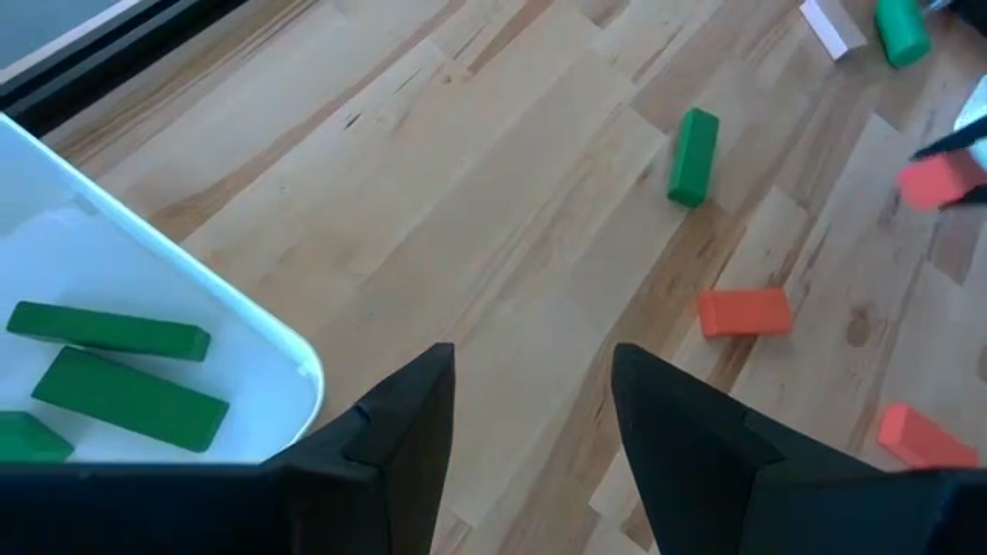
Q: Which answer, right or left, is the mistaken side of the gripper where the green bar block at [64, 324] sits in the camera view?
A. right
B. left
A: A
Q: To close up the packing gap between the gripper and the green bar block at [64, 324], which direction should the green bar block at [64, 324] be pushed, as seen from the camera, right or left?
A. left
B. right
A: B
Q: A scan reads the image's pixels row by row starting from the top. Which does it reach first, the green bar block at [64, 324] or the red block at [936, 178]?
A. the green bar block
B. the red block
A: B
